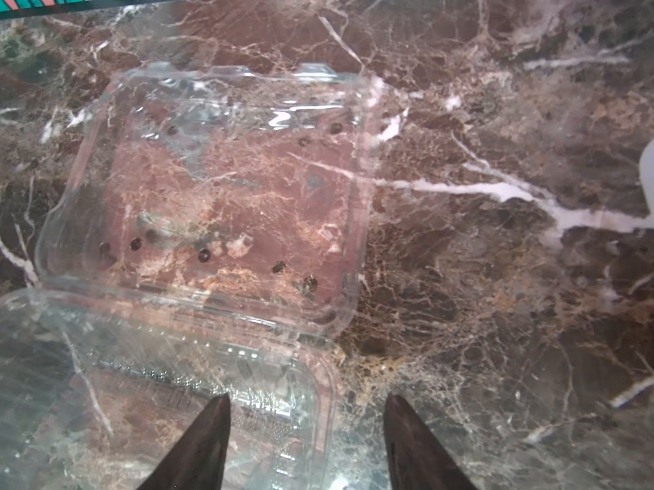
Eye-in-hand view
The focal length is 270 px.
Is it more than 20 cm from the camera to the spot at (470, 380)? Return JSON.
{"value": false}
